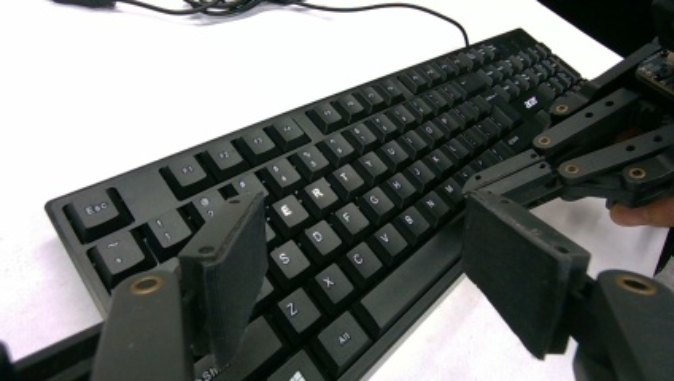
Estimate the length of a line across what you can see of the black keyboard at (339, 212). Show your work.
True span ≈ 13.4 cm
Edges: (300, 108), (389, 347)
Span in the image = √((389 − 300)² + (347 − 108)²) = 255 px
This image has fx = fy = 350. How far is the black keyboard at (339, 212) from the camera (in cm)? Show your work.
Depth = focal length × true span / span in the image = 350 × 13.4 / 255 = 18.4 cm
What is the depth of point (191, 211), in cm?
14.9
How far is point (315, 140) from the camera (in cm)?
19.3
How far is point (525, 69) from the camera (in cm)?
31.5
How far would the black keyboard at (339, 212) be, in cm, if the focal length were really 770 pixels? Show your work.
Depth = focal length × true span / span in the image = 770 × 13.4 / 255 = 40.5 cm
